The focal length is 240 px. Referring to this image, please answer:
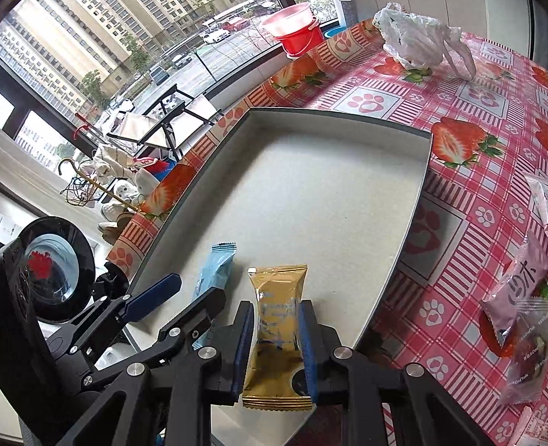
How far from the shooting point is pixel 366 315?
14.4cm

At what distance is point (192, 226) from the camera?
248 mm

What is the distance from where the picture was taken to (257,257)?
0.656 feet

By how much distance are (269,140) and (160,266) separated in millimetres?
187

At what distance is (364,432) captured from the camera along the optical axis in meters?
0.04

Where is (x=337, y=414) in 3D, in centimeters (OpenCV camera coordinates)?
(4.3, 12.7, 11.7)

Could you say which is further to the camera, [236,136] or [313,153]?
[236,136]

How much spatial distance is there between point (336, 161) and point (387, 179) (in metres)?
0.05

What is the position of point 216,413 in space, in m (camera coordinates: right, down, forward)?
(-0.048, 0.154, 0.144)

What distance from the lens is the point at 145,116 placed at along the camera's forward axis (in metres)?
1.11

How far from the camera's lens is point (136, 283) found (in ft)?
0.69

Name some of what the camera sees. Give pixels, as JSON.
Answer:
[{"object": "gold snack pack", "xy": [279, 330]}, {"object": "pink pack", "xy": [516, 287]}]

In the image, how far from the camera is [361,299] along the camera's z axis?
151 millimetres

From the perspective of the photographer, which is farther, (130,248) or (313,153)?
(130,248)

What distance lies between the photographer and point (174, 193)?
0.918 feet

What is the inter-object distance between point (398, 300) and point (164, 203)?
0.28 meters

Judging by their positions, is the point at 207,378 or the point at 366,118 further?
the point at 366,118

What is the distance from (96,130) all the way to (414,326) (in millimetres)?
1557
